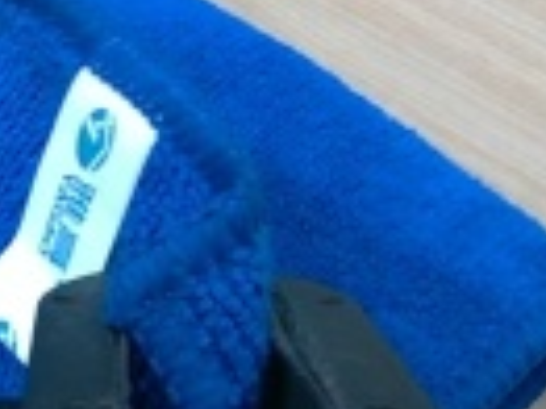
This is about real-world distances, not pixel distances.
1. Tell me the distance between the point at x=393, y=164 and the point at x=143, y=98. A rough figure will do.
3 in
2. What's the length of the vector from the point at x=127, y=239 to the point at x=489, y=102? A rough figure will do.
5 in
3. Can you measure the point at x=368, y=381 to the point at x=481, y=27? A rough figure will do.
7 in
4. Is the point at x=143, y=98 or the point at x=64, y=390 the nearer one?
the point at x=64, y=390
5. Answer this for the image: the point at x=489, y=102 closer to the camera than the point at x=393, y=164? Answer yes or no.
no
